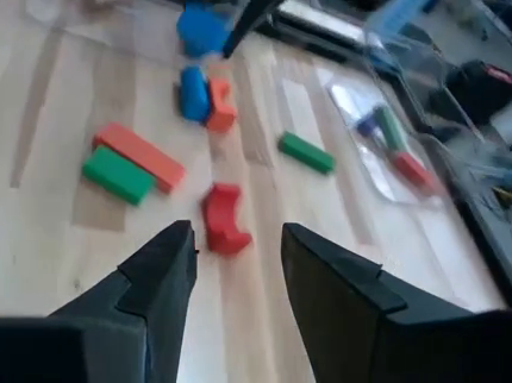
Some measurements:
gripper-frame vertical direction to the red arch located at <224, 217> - down
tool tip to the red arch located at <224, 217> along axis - 231 millimetres
